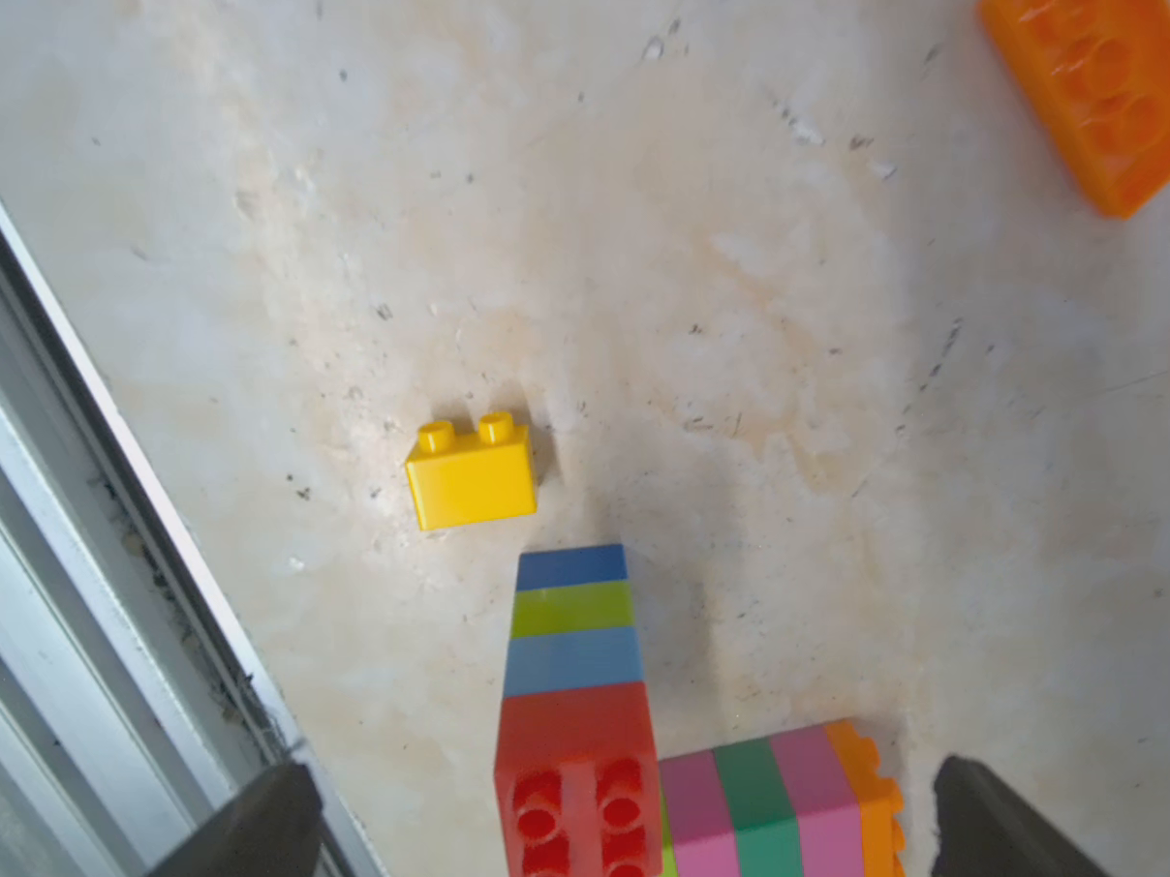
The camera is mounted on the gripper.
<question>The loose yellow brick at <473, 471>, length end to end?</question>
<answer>3.2 cm</answer>
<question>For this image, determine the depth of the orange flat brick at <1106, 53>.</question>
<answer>15.3 cm</answer>
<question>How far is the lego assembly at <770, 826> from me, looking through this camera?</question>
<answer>19.3 cm</answer>
